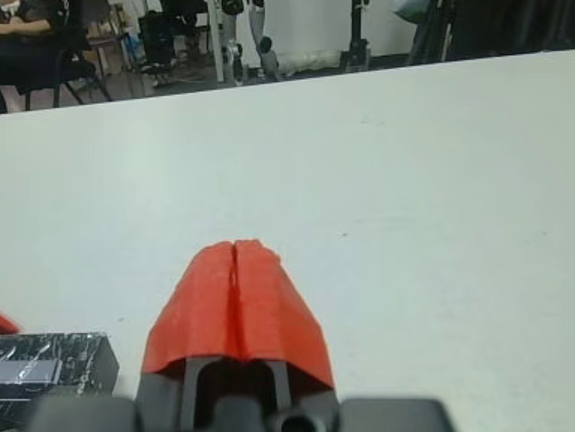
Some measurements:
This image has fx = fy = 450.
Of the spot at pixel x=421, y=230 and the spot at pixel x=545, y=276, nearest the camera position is the spot at pixel x=545, y=276.
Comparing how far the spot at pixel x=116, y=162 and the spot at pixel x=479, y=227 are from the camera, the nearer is the spot at pixel x=479, y=227.
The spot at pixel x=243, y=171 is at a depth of 41.0 centimeters.
